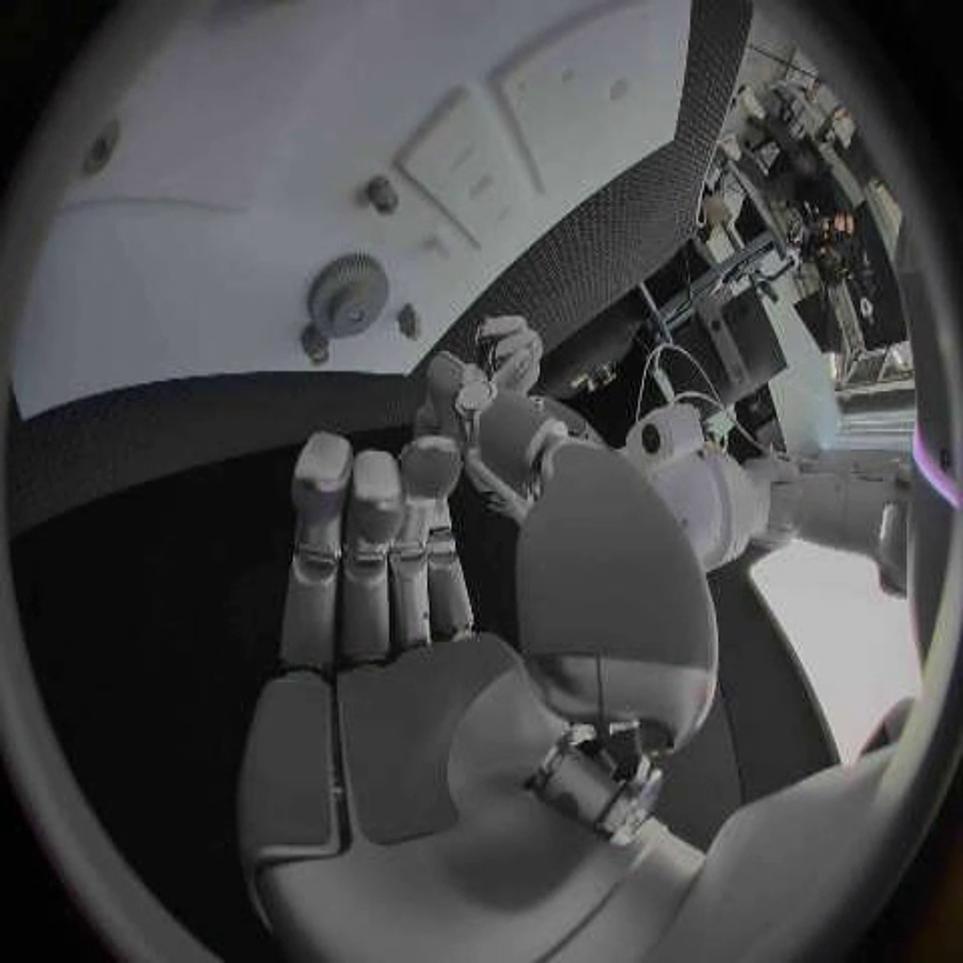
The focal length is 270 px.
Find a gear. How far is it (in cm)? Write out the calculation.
Position in the image: (352, 297)
Endpoints: (338, 259), (357, 333)
Apparent span = √((357 − 338)² + (333 − 259)²) = 76 px
True span ≈ 4.7 cm
Depth = focal length × true span / apparent span = 270 × 4.7 / 76 = 16.7 cm
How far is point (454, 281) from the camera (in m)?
0.23
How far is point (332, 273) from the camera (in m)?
0.14
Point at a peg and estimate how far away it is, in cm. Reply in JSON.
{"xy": [378, 193], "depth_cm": 11.0}
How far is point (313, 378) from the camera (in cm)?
23.3
